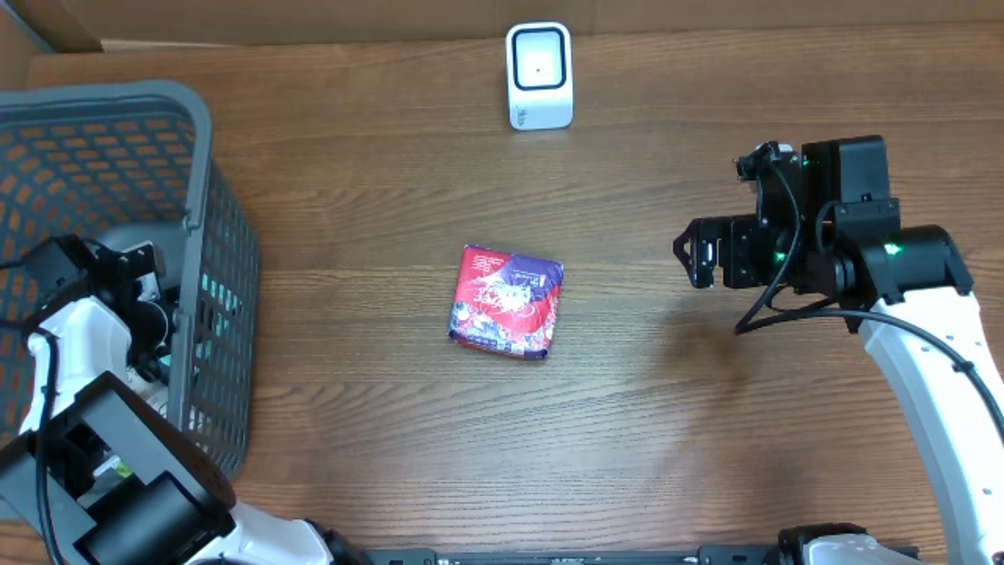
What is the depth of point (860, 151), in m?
0.542
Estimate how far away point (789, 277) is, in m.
0.626
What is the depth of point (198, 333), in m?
0.806
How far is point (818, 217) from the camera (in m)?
0.590
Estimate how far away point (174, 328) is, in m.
0.799
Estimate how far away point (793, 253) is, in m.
0.615
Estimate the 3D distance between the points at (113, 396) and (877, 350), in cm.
51.1
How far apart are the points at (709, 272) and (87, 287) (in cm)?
56.2
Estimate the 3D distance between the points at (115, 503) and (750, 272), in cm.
54.5
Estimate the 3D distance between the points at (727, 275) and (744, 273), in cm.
1.6
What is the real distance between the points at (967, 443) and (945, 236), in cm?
15.3
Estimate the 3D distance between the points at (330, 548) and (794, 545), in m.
0.448
